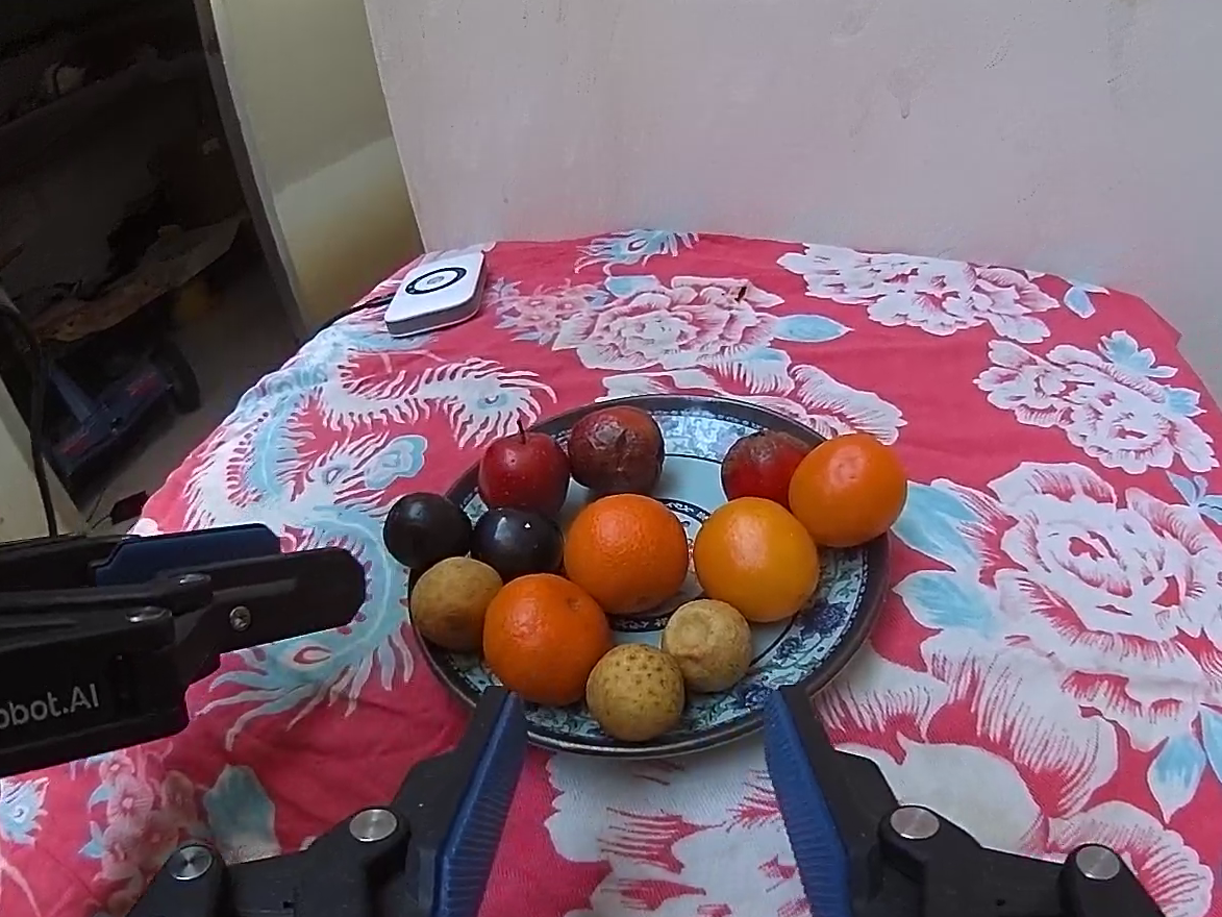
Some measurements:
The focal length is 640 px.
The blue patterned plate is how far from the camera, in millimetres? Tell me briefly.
The camera is 169 millimeters from the blue patterned plate.
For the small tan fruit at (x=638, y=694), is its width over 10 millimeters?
yes
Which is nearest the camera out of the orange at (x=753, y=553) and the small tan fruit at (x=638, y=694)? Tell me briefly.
The small tan fruit is closest.
